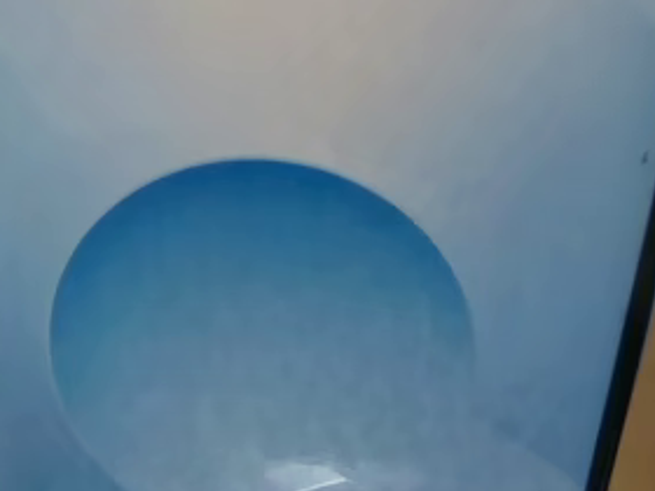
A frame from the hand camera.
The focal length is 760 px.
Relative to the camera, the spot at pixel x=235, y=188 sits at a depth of 7 cm.
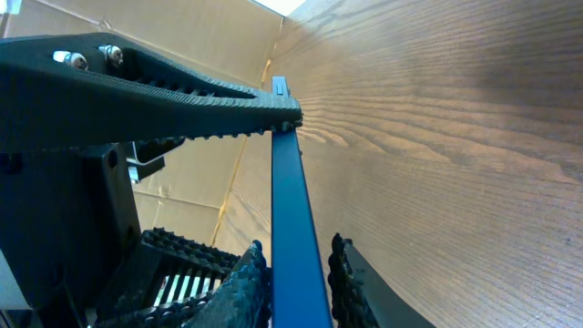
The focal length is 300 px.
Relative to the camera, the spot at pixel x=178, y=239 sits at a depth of 15 cm.
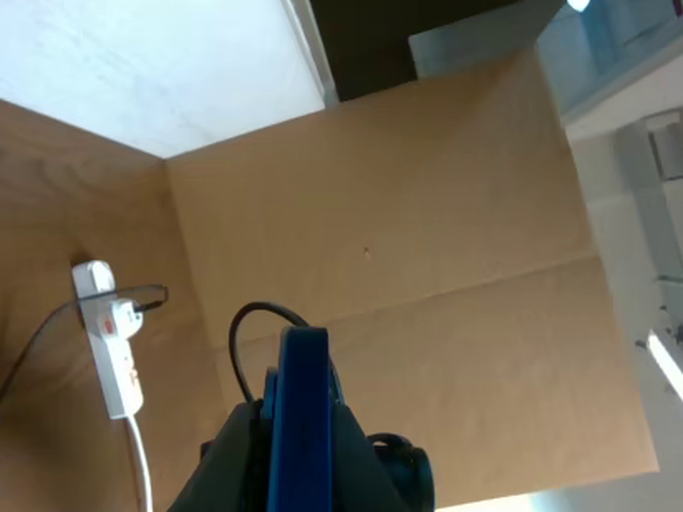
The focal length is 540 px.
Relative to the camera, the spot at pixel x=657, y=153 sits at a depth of 315 cm.
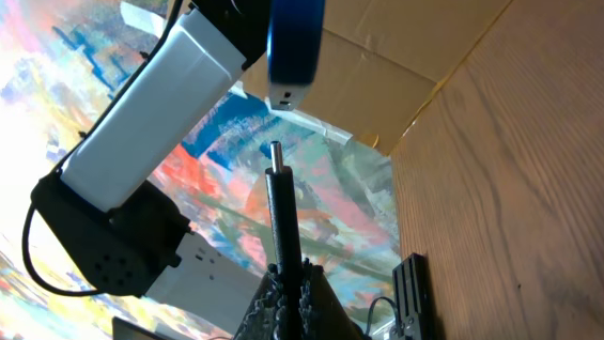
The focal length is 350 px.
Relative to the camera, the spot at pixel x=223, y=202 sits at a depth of 110 cm.
